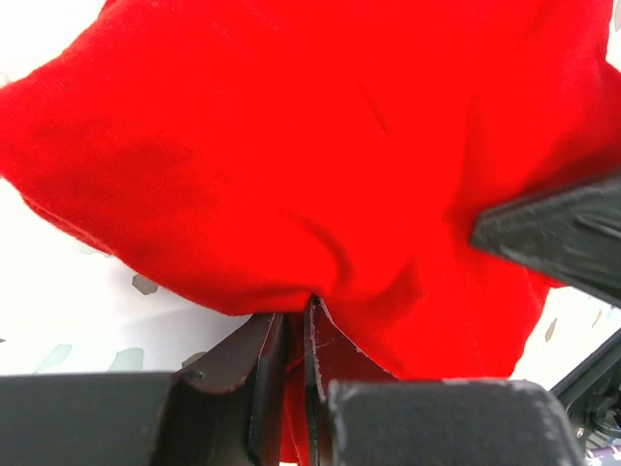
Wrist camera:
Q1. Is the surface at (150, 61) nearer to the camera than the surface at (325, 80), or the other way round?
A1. The surface at (150, 61)

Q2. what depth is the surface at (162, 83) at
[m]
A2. 0.093m

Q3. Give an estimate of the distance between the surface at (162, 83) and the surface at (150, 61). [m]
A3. 0.006m

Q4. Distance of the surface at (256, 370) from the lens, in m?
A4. 0.075m

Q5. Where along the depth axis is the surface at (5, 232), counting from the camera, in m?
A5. 0.102m

